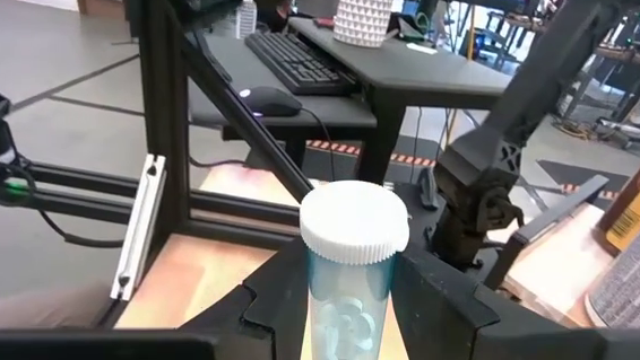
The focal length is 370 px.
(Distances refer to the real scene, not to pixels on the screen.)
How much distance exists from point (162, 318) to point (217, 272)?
78 mm

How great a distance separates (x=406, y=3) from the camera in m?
1.143

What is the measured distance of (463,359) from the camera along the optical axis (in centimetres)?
6.3

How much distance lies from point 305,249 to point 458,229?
38.7cm

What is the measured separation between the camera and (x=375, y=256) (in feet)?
0.280

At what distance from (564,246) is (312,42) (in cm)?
81.2

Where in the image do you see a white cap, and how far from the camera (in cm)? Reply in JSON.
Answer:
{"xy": [353, 218], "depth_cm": 8.9}

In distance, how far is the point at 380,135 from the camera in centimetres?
75.9

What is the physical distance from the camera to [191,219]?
456 mm

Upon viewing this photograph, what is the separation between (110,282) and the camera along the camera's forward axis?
0.377 m

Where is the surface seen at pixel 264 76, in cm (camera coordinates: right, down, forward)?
(-12.6, -23.5, 83.0)

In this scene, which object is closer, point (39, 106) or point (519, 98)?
point (519, 98)

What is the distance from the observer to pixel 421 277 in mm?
80

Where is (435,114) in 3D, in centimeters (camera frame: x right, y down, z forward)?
(113.4, -64.1, 359.8)

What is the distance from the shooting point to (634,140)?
3799 mm

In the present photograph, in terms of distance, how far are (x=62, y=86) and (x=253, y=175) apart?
2.971 metres

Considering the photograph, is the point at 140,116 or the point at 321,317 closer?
the point at 321,317
